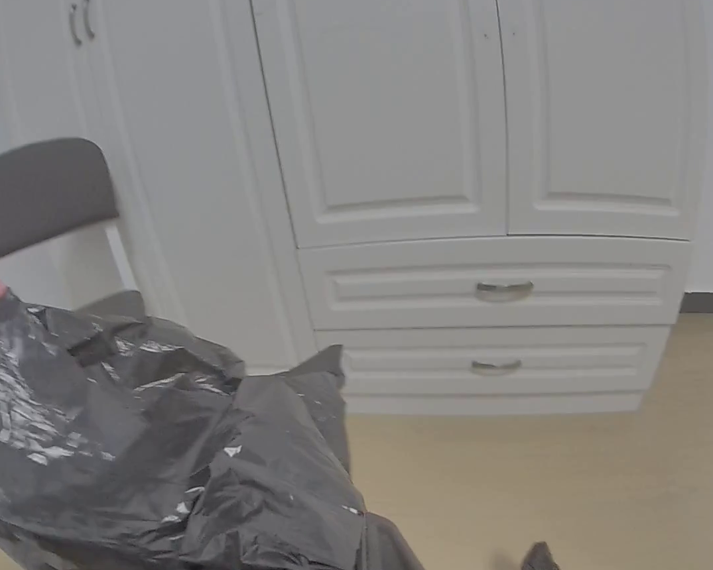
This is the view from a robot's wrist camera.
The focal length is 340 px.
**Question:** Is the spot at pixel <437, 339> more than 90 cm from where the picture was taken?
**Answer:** No

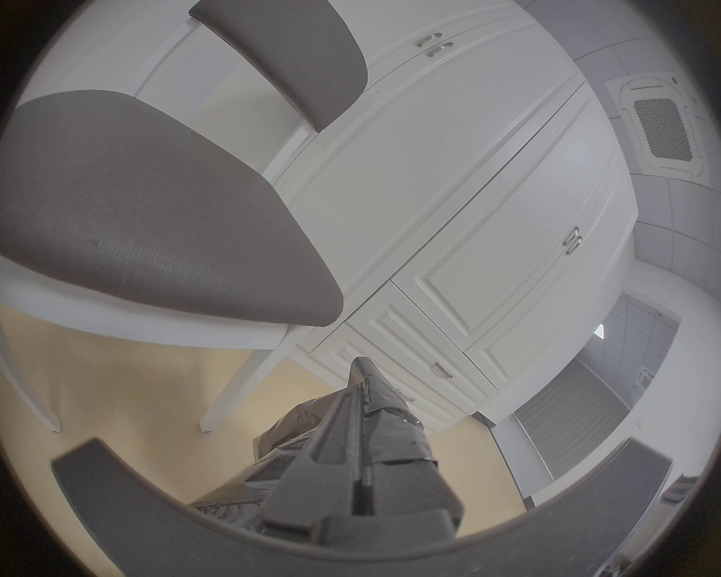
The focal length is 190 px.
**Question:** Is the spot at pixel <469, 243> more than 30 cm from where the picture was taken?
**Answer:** Yes

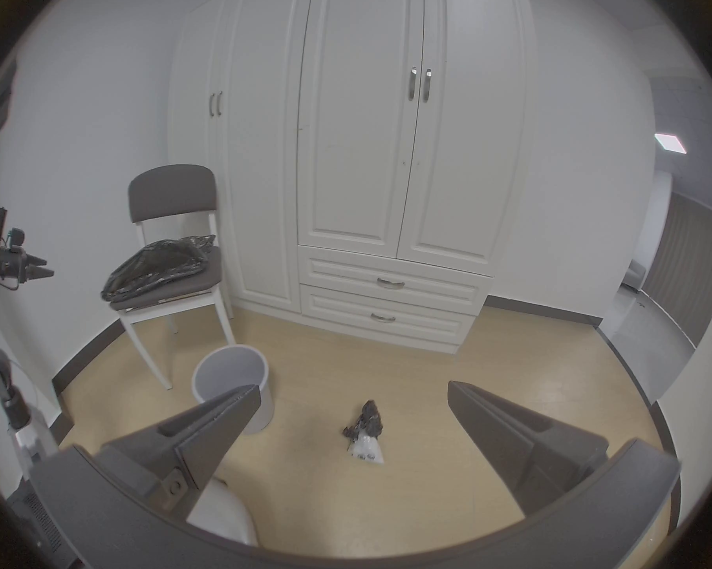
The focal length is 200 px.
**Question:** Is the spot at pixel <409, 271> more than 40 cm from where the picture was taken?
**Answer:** Yes

